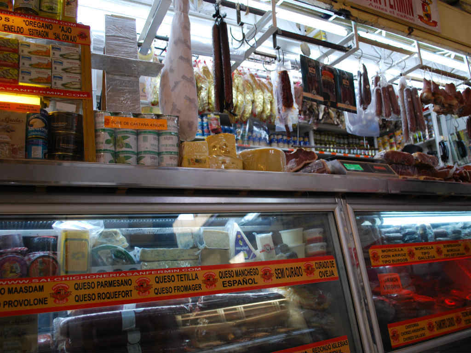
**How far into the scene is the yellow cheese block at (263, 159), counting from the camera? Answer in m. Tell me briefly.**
Close to 1.92m.

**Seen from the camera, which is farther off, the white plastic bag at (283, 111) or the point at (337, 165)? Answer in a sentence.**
The white plastic bag at (283, 111) is further.

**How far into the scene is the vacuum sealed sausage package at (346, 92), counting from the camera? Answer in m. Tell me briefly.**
Around 2.98m.

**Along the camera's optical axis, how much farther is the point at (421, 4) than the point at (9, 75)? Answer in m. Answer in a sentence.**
It's 1.68m farther away.

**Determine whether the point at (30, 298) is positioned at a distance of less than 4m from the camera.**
Yes.

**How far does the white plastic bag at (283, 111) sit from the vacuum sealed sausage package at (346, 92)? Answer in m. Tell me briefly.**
Straight line: 0.42m.

